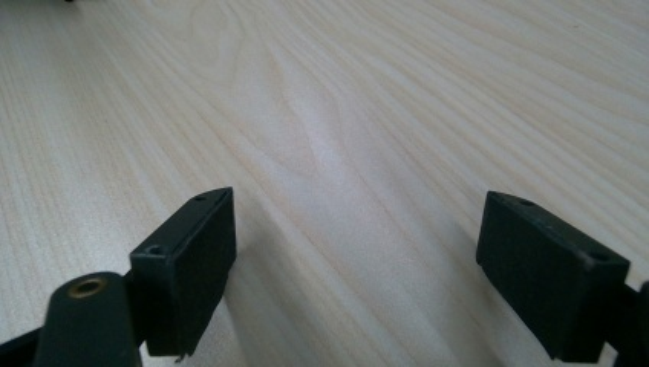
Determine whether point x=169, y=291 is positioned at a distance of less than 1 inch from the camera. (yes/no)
no

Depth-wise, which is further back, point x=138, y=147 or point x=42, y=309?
point x=138, y=147

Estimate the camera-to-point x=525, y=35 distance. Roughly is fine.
6 inches

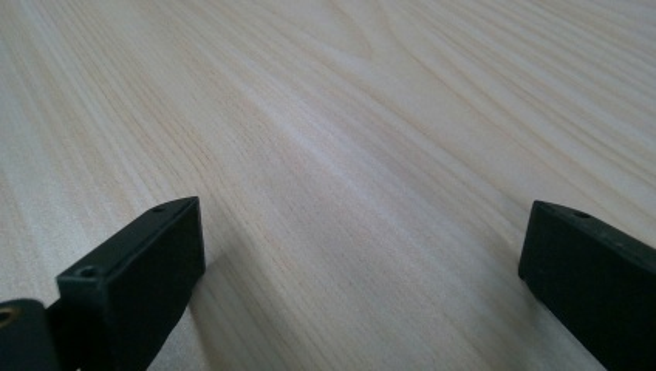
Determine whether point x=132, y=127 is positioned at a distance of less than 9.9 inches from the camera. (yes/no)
yes

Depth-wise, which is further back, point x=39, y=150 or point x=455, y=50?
point x=455, y=50

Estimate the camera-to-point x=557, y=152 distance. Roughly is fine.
5 inches

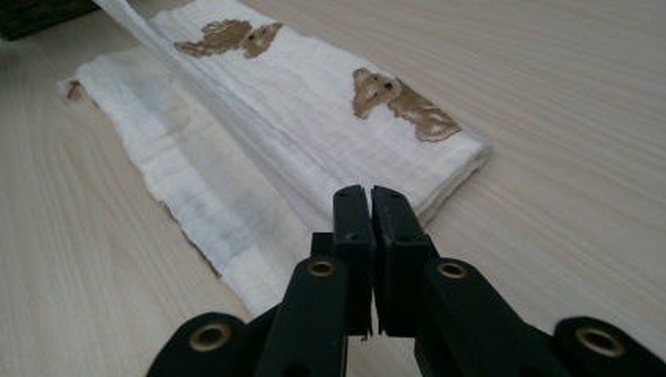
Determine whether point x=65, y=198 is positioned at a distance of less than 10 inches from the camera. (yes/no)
yes

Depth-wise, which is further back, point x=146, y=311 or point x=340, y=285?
point x=146, y=311

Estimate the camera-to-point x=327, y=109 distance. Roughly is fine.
8 inches

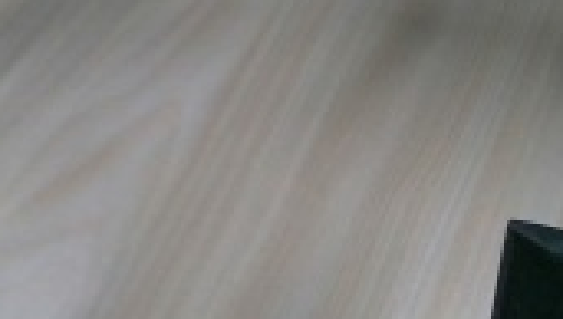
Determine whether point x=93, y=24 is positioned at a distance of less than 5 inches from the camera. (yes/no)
no

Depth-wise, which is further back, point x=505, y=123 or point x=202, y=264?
point x=505, y=123

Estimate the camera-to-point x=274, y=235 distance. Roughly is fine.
9 inches

